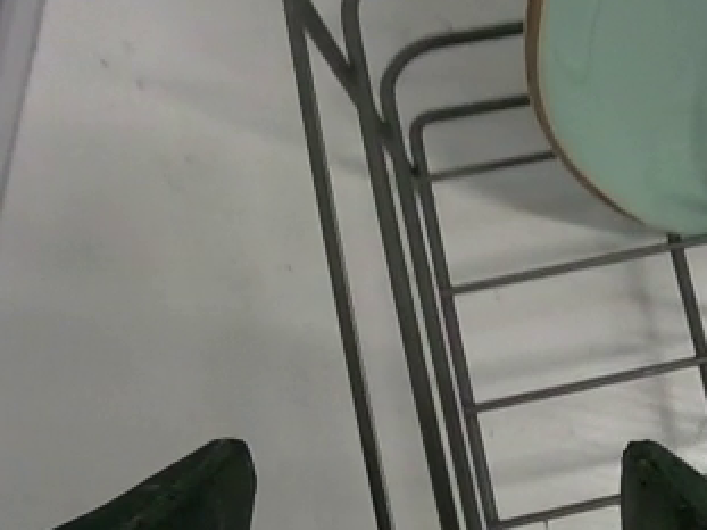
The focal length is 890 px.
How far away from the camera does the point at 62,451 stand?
0.254 metres

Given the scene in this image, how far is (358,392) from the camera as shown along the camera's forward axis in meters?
0.234

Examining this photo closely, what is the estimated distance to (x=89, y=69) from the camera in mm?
279

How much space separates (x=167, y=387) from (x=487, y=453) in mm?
91

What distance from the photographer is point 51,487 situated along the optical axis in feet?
0.829

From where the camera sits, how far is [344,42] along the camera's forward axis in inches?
10.62

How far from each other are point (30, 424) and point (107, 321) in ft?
0.117

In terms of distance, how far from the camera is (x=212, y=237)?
262mm

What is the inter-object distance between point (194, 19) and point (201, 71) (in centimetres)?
1.6

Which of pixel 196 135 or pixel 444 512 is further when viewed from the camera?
pixel 196 135

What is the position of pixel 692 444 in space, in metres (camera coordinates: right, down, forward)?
(0.092, 0.049, 0.231)

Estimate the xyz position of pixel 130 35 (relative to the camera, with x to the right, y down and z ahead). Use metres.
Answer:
(-0.065, -0.067, 0.279)

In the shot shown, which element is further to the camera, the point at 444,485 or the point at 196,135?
the point at 196,135

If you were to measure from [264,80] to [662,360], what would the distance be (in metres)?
0.140

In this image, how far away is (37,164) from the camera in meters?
0.275

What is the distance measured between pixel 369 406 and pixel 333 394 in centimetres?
1.6

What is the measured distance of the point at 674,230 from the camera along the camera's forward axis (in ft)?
0.765

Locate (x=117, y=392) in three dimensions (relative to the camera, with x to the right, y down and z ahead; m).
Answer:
(-0.066, 0.036, 0.256)

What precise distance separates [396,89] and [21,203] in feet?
0.374

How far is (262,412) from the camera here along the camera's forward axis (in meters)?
0.249
